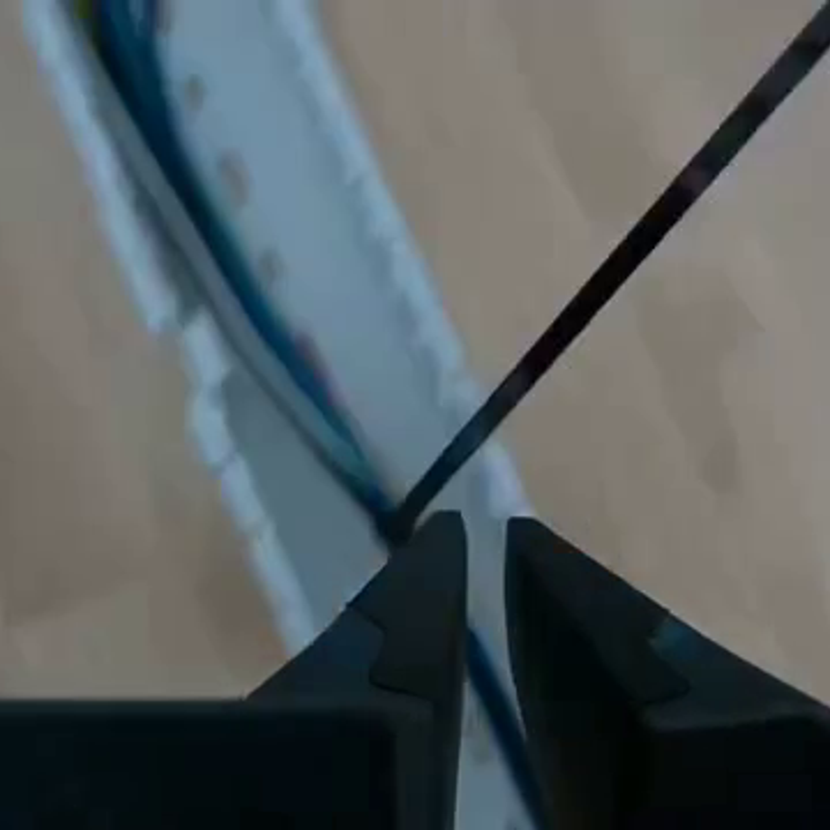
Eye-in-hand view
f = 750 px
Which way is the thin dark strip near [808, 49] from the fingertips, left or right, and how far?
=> 9.9 cm to the right.
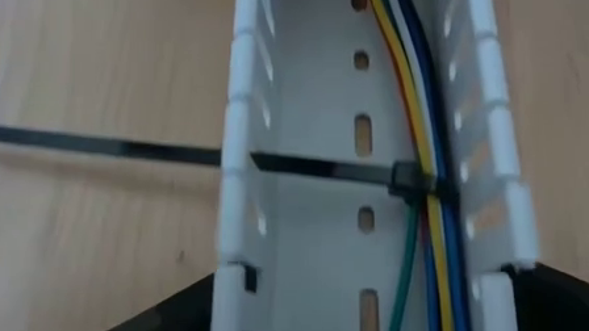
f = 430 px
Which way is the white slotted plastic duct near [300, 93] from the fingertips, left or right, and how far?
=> 2.4 cm to the left.
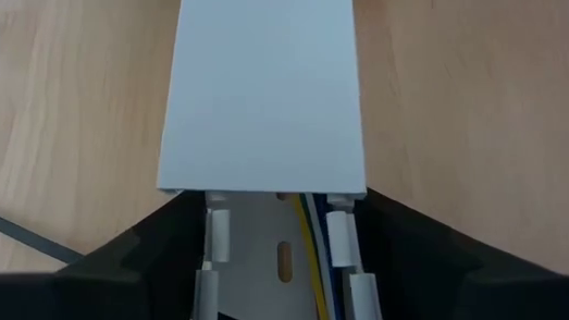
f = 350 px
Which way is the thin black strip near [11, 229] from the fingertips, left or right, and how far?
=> 10.7 cm to the left.
